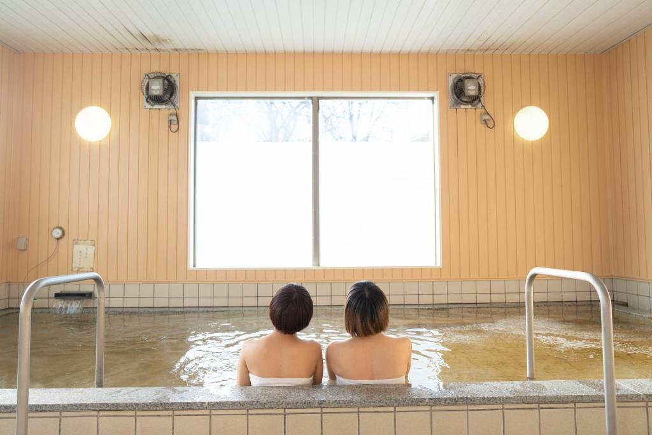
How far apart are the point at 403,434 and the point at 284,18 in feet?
12.8

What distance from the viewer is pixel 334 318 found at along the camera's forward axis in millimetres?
4414

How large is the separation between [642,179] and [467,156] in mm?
1822

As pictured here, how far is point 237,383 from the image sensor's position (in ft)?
5.96

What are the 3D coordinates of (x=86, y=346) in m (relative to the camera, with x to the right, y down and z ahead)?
(-1.82, 0.98, 3.31)

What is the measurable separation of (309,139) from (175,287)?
233 centimetres

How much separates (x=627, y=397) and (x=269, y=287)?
3.78 meters

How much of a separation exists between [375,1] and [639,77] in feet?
9.93

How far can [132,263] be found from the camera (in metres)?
4.96

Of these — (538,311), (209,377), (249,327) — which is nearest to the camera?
(209,377)

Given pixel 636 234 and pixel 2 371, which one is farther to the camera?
pixel 636 234

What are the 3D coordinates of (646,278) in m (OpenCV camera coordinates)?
(3.41, 0.64, 4.63)

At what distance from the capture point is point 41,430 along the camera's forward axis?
5.31ft

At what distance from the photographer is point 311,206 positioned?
5234 millimetres

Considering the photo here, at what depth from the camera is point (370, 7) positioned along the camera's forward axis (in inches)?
161

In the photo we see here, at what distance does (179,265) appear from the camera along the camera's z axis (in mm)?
4980

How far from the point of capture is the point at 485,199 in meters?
5.14

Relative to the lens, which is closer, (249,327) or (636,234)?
(249,327)

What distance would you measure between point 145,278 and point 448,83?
13.8 ft

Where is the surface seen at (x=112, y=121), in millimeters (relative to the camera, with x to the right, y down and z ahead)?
(-2469, -1104, 5031)

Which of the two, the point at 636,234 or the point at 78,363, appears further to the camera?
the point at 636,234

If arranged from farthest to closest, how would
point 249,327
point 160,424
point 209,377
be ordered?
point 249,327
point 209,377
point 160,424

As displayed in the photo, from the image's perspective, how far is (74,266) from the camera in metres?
4.91
